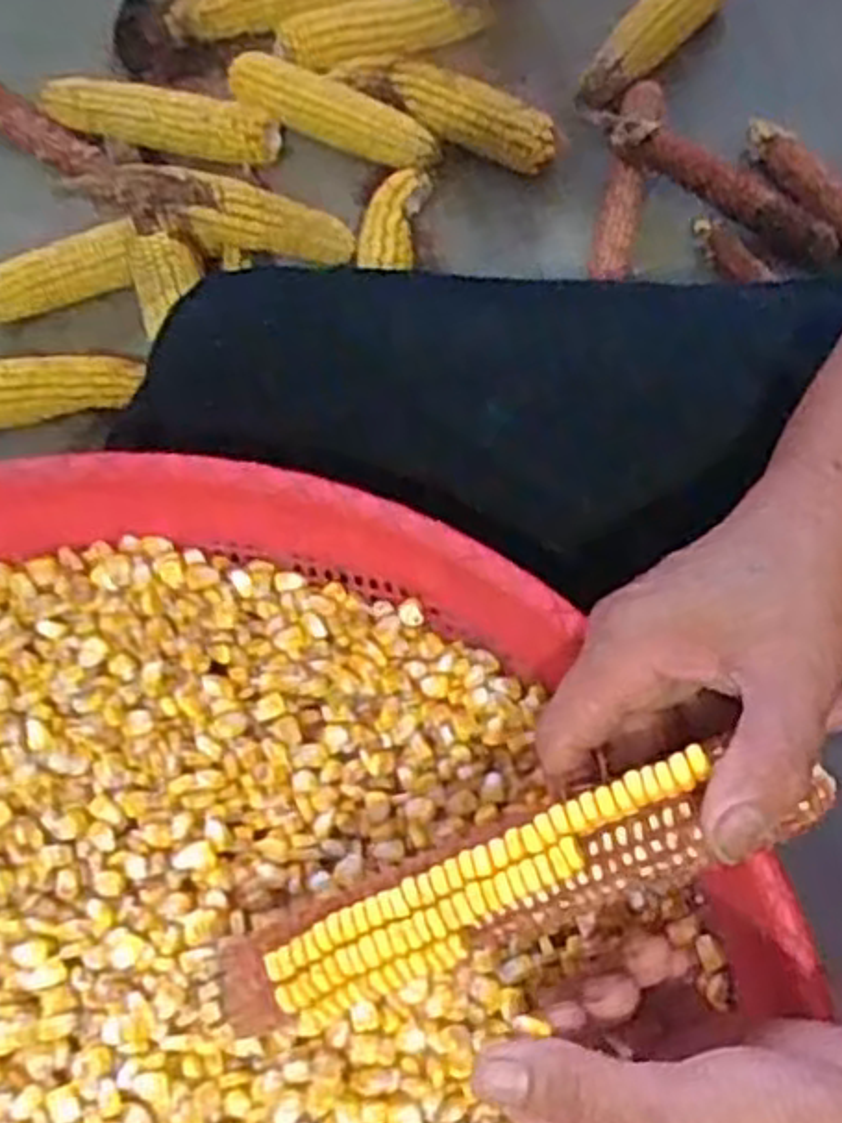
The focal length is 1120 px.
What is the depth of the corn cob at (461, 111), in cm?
92.8
